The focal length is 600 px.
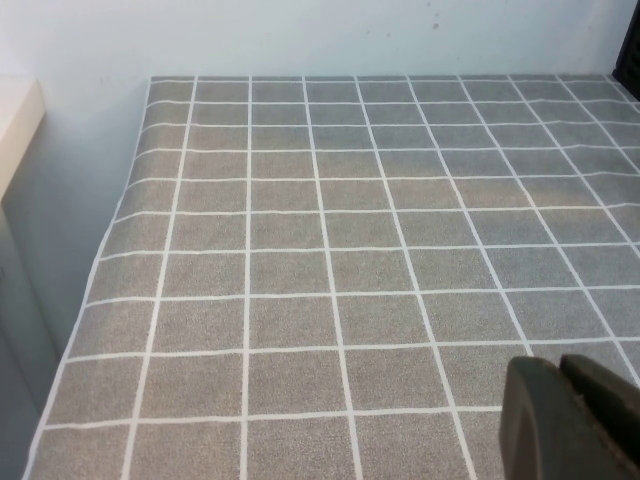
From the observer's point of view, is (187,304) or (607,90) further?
(607,90)

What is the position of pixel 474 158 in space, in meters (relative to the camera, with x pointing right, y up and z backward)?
(0.131, 0.072, -0.514)

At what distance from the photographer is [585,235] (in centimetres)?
43.7

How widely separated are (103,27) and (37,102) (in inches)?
4.03

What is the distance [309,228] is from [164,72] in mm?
281

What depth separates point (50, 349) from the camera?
0.78m

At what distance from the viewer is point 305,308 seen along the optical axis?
36.7cm

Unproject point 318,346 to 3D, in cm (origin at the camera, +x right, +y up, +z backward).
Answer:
(-0.2, -6.0, -34.2)

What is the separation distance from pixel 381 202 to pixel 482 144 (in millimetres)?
133

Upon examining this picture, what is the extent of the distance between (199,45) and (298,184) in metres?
0.21

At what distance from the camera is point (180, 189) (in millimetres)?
460

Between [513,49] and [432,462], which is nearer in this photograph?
[432,462]

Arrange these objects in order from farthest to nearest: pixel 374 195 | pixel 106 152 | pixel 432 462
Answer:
pixel 106 152 → pixel 374 195 → pixel 432 462

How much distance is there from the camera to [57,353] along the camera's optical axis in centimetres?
81.8

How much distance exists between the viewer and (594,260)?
0.42m

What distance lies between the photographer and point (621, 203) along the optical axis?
470 mm

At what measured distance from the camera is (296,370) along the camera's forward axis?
0.33m

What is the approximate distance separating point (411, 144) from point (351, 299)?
0.21 metres

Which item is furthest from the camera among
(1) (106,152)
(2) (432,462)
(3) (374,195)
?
(1) (106,152)

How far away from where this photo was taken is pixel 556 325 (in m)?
0.37

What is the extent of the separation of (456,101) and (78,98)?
1.249 ft

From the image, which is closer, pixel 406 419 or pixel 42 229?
pixel 406 419

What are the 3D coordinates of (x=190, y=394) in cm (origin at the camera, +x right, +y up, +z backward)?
(-6.8, -7.9, -31.1)
